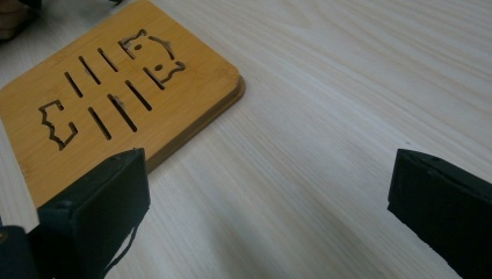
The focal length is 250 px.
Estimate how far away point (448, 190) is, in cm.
6.5
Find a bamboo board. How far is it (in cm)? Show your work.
Position in the image: (134, 87)
Edge pixels: (20, 165), (204, 45)
Span in pixels = sqrt((204 - 20)^2 + (165 - 45)^2) = 220 px
Physical span: about 13.7 cm
Distance = focal length * physical span / span in pixels = 250 * 13.7 / 220 = 15.6 cm
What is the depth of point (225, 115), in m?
0.160
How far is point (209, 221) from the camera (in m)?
0.132
